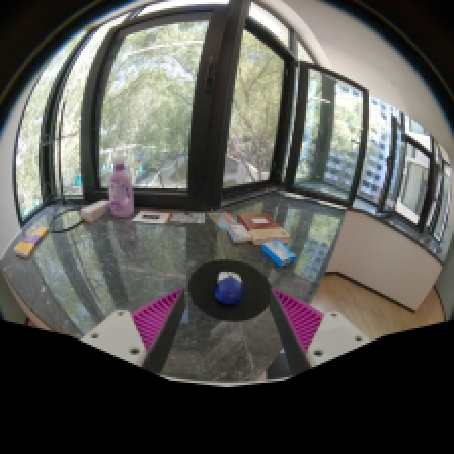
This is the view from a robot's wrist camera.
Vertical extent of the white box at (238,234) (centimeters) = 2.2
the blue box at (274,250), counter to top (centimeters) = 2.7
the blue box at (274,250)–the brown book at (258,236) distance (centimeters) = 9.2
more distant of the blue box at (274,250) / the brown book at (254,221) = brown book
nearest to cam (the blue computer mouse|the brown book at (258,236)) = blue computer mouse
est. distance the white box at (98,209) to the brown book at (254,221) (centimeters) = 72.1
